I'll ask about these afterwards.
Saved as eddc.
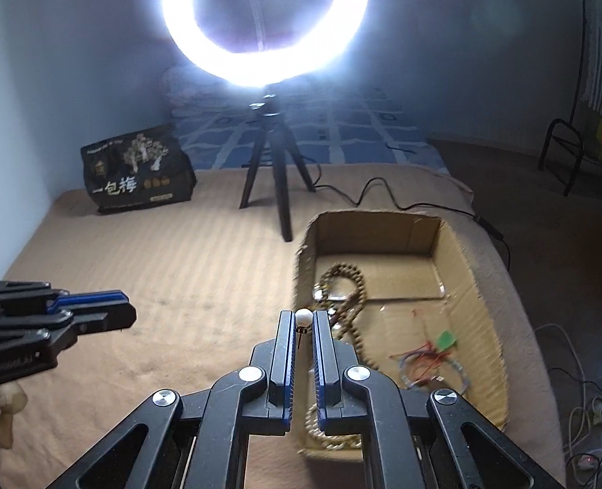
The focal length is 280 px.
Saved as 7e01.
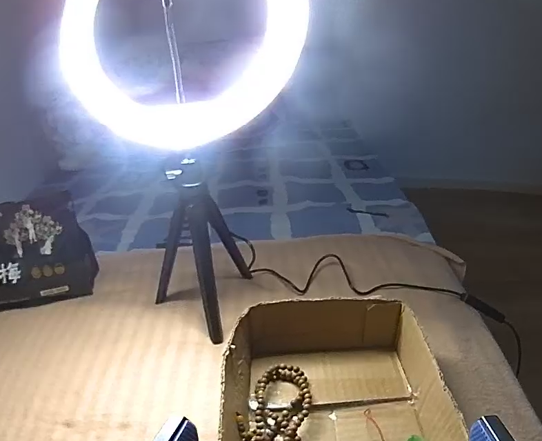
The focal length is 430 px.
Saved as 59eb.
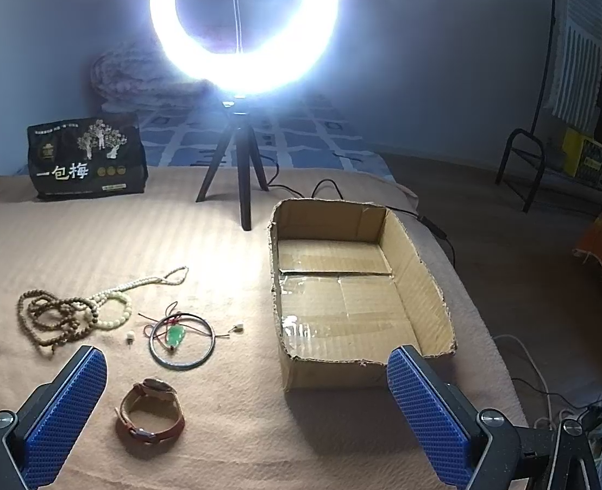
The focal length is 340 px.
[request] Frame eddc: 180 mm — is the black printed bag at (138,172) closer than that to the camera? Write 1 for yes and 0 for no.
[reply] 0
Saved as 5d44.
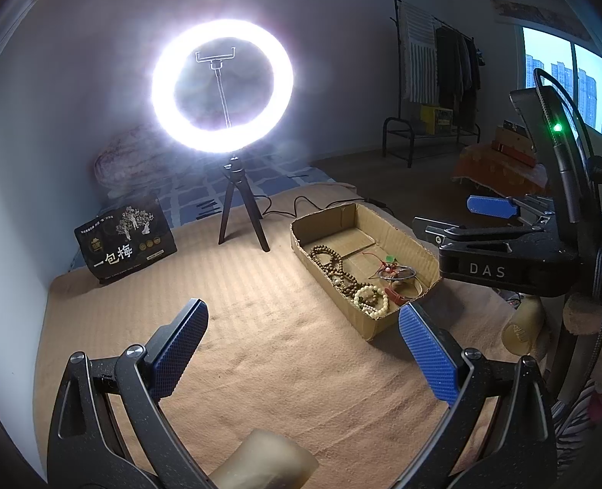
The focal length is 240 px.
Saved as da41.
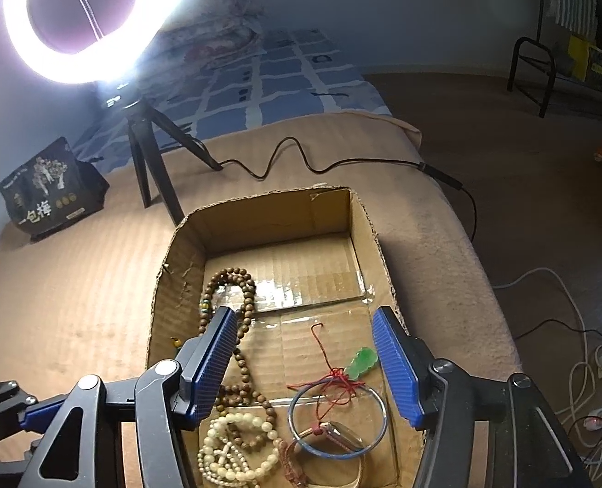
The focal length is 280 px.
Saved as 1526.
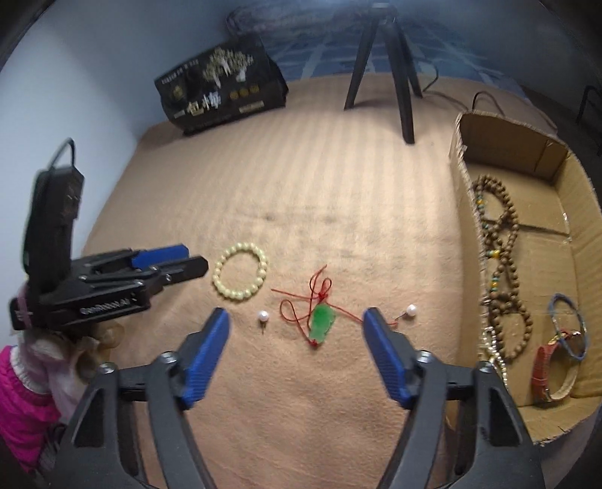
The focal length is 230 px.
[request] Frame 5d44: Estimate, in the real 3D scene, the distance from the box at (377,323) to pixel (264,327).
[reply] about 167 mm
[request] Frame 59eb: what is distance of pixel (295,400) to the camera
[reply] about 286 mm
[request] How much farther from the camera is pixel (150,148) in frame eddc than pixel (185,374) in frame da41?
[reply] 364 mm
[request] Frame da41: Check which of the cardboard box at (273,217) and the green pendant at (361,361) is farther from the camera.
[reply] the cardboard box
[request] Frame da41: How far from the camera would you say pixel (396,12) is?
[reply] about 1058 mm
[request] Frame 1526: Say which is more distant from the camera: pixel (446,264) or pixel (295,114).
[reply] pixel (295,114)
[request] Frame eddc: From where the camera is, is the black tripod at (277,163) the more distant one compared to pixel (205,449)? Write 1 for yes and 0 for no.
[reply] 1
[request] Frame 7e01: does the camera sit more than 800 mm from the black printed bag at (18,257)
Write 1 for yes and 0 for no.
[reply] 0
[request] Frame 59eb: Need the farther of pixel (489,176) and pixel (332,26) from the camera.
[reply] pixel (489,176)
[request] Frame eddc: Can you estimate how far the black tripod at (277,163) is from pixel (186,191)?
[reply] about 216 mm
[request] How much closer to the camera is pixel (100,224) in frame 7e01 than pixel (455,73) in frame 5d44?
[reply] 494 mm
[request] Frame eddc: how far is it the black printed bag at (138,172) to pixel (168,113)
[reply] about 784 mm
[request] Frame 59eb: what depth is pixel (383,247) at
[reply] about 472 mm
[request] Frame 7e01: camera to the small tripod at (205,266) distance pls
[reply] about 469 mm
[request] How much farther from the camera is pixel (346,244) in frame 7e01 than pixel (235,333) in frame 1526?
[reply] 452 mm
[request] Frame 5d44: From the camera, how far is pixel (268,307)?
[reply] about 372 mm
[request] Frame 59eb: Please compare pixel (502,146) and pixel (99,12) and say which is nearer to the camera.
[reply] pixel (99,12)
